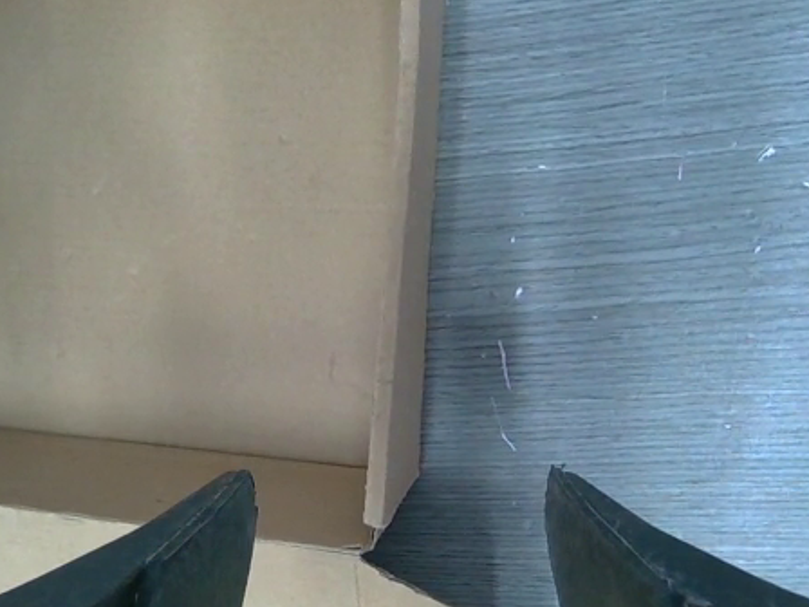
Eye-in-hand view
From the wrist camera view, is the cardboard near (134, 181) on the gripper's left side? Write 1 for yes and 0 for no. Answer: 1
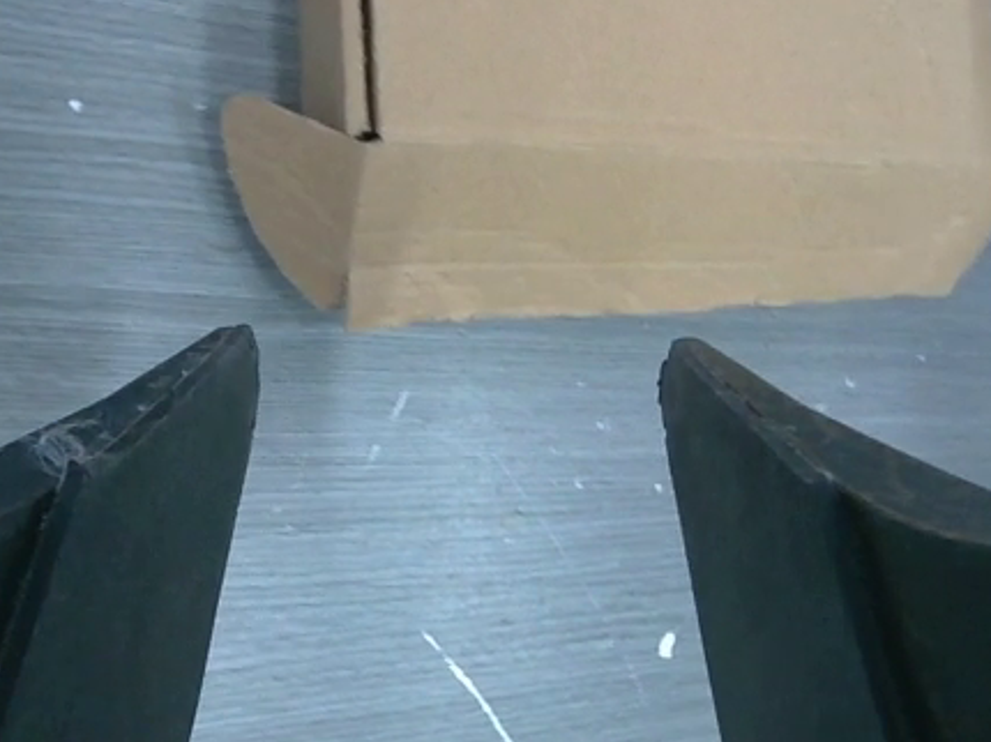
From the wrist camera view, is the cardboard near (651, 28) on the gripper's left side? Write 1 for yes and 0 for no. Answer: 0
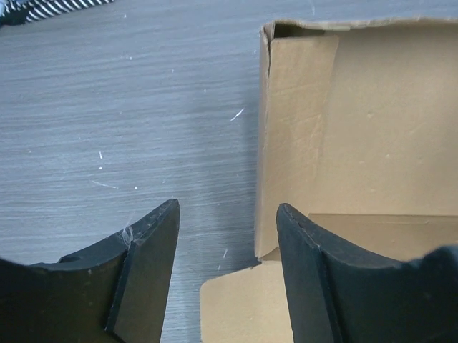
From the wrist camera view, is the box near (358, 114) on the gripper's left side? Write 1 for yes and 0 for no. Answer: 0
